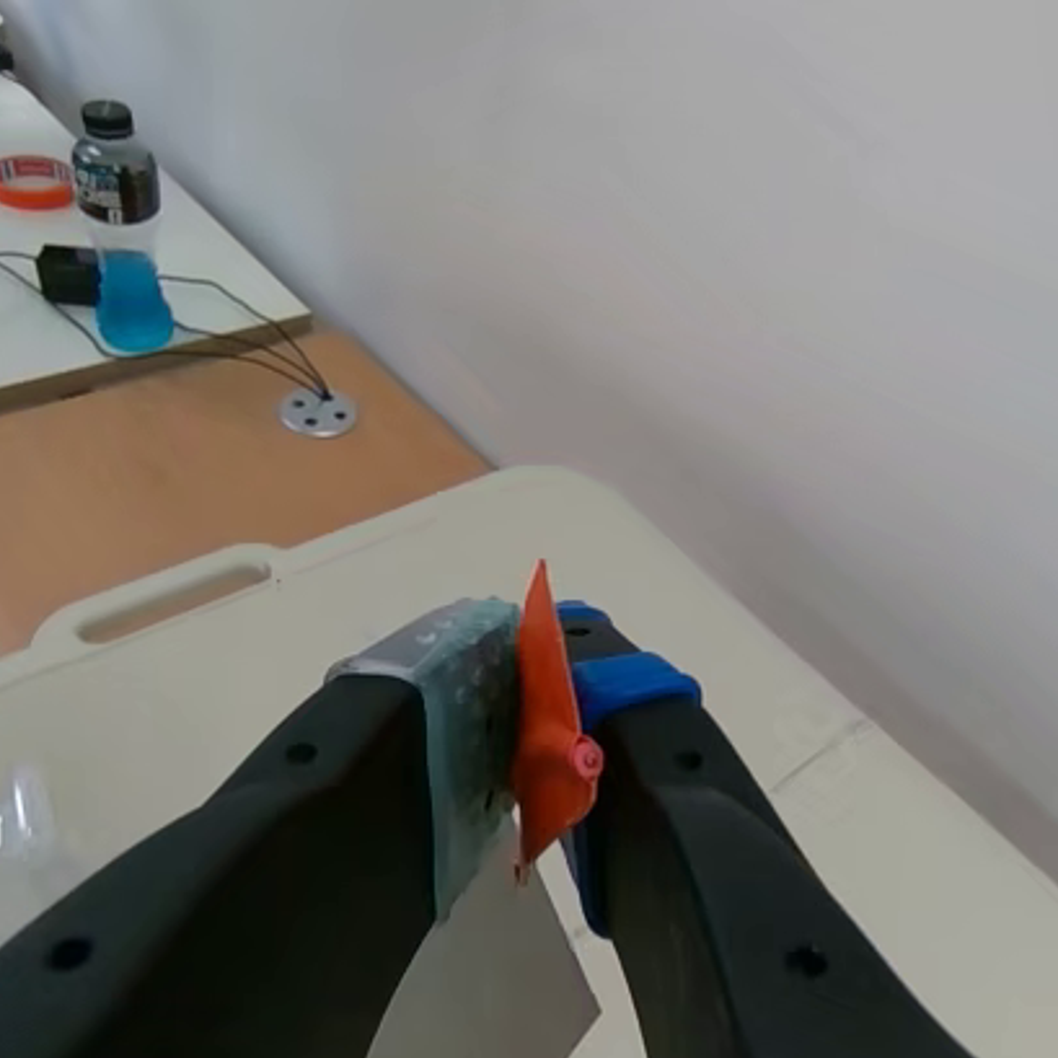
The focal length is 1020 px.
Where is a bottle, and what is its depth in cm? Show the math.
Location: (117, 174)
Opposite edges: (107, 102), (135, 349)
Span in the image = sqrt((135 - 107)^2 + (349 - 102)^2) = 249 px
Physical span ≈ 22.0 cm
Depth = focal length * physical span / span in the image = 1020 * 22.0 / 249 = 90.1 cm
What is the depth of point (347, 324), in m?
1.07
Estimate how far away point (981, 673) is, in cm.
66.5
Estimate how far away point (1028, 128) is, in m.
0.51
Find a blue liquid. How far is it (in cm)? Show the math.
Location: (133, 316)
Opposite edges: (134, 252), (134, 350)
Span in the image = 350 - 252 = 98 px
Physical span ≈ 9.2 cm
Depth = focal length * physical span / span in the image = 1020 * 9.2 / 98 = 95.8 cm
